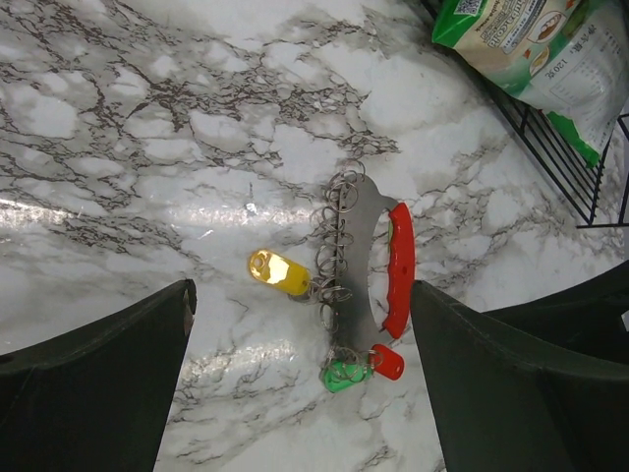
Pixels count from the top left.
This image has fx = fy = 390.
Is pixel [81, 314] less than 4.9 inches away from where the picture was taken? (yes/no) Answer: no
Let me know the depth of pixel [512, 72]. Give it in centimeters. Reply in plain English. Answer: Relative to the camera, pixel [512, 72] sits at a depth of 35 centimeters.
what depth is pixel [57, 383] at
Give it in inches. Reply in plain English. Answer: From the lens, pixel [57, 383] is about 3 inches away.
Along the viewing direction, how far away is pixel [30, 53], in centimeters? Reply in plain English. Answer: The camera is separated from pixel [30, 53] by 19 centimeters.
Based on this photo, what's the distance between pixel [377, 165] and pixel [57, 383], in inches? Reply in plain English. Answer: distance from pixel [377, 165] to pixel [57, 383] is roughly 11 inches
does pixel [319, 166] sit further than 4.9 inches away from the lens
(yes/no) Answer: yes
